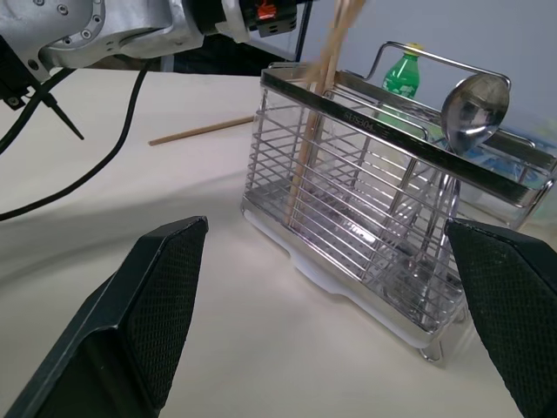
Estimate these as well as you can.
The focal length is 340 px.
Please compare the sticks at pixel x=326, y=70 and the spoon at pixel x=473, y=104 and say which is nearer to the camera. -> The spoon.
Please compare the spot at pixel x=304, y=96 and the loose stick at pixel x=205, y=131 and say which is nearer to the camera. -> The spot at pixel x=304, y=96.
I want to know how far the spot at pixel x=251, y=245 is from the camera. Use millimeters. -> About 319 mm.
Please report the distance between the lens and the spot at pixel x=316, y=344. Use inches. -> About 9.6 in.
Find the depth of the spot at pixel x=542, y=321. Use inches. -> About 2.5 in.
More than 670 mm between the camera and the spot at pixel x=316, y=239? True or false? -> False.
